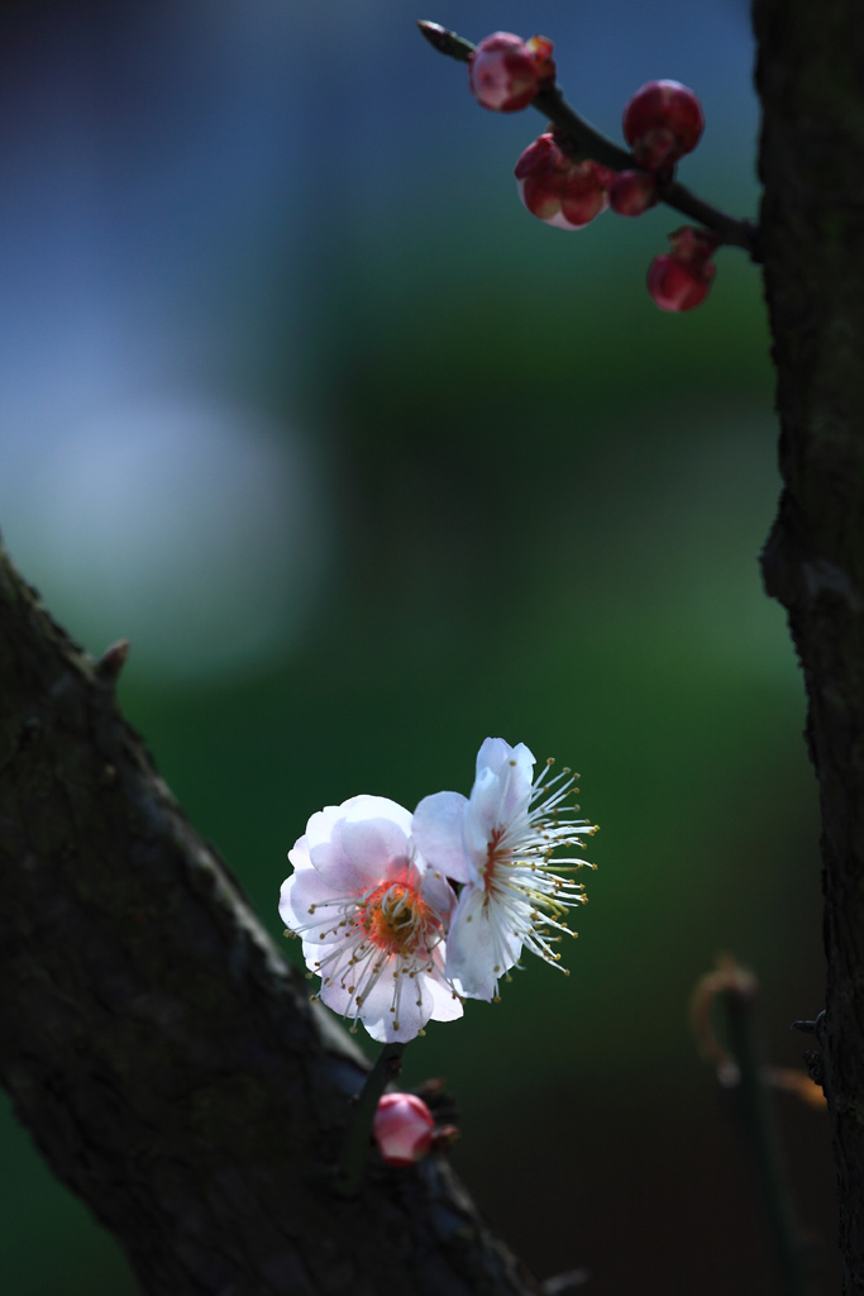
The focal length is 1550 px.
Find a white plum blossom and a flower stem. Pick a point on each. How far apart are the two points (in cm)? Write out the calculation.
White plum blossom: pixel (502, 865), depth: about 15.9 cm
Flower stem: pixel (609, 151), depth: about 13.6 cm
Offset in the image plane: about 6.6 cm
Depth offset = 15.9 - 13.6 = 2.3 cm
Straight-line distance = sqrt(offset in the image plane^2 + depth offset^2) = sqrt(6.6^2 + 2.3^2) = 7.0 cm
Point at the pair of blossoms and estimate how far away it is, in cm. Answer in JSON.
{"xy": [434, 894], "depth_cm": 14.6}
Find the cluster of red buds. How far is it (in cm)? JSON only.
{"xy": [591, 181], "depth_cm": 14.3}
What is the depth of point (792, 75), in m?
0.126
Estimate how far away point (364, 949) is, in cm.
15.8
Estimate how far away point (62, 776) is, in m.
0.196
